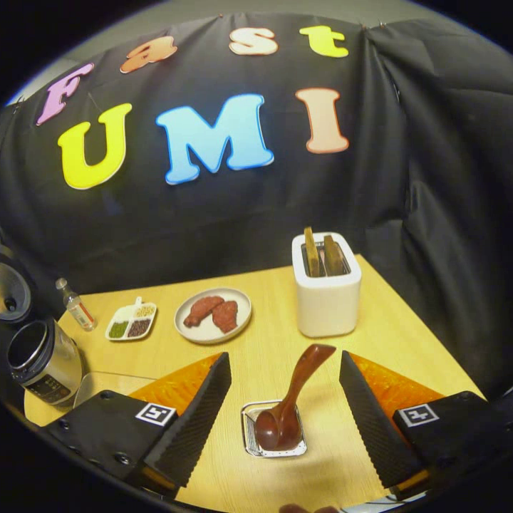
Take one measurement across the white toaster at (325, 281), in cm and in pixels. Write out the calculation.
Physical span ≈ 11.3 cm
Edges: (297, 284), (361, 278)
Span in pixels = √((361 − 297)² + (284 − 278)²) = 64 px
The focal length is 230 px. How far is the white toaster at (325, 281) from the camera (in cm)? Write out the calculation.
Distance from the camera = focal length × physical span ÷ span in pixels = 230 × 11.3 ÷ 64 = 40.6 cm
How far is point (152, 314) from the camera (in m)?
0.549
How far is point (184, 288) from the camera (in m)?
0.688
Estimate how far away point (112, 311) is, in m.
0.587
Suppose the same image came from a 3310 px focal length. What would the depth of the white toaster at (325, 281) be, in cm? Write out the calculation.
Distance from the camera = focal length × physical span ÷ span in pixels = 3310 × 11.3 ÷ 64 = 584.4 cm
